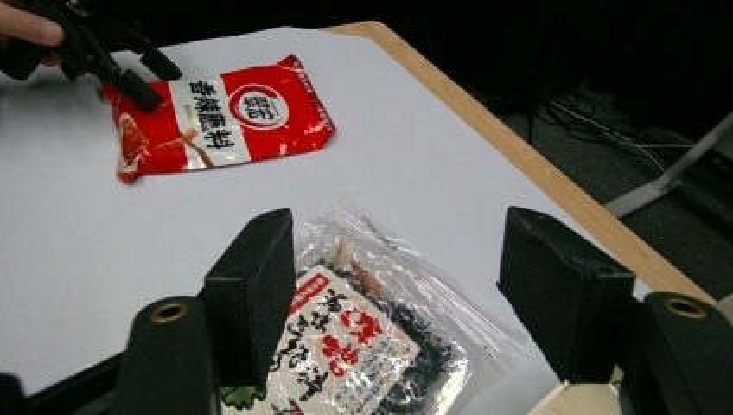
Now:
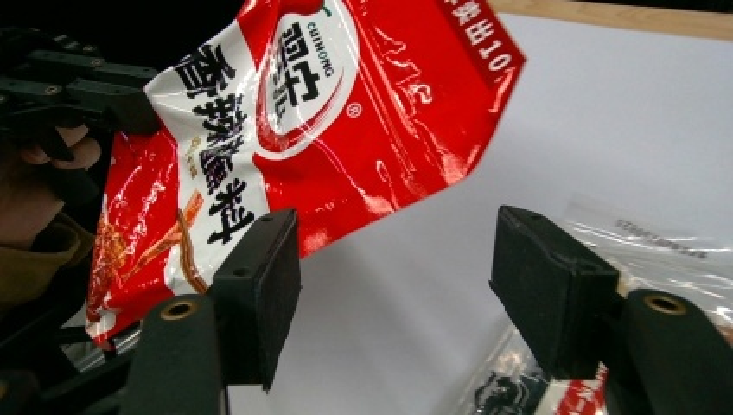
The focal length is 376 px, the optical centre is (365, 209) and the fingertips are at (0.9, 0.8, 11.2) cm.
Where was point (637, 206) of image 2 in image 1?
[372, 208]
